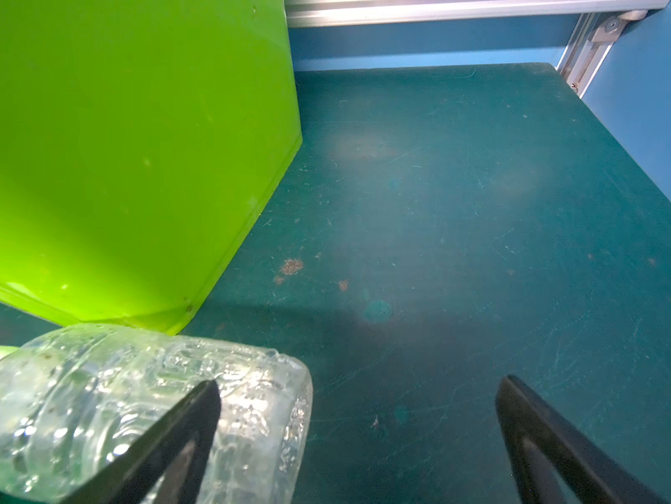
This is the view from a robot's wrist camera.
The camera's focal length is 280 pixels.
<question>Does the surface at <31, 71> lie beyond 7 cm of the camera? Reply YES or NO.</question>
<answer>YES</answer>
<question>Does the surface at <139, 486> lie beyond 3.5 cm of the camera? Reply YES or NO.</question>
<answer>YES</answer>
<question>Does the surface at <415, 83> lie beyond 60 cm of the camera? Reply YES or NO.</question>
<answer>NO</answer>
<question>Does the surface at <148, 18> lie beyond 4.9 cm of the camera? Reply YES or NO.</question>
<answer>YES</answer>
<question>Does the surface at <241, 424> lie beyond 26 cm of the camera? Reply YES or NO.</question>
<answer>NO</answer>
<question>Does the surface at <545, 70> lie beyond 10 cm of the camera? Reply YES or NO.</question>
<answer>YES</answer>
<question>More than 5 cm between the camera and the surface at <87, 114>? Reply YES or NO.</question>
<answer>YES</answer>
